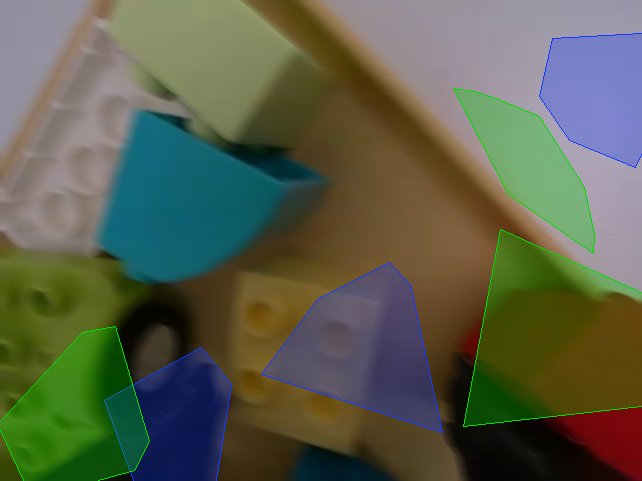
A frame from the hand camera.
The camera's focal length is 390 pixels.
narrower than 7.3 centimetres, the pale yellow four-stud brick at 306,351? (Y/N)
Y
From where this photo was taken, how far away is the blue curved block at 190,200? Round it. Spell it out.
seven centimetres
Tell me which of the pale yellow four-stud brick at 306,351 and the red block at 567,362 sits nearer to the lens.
the red block
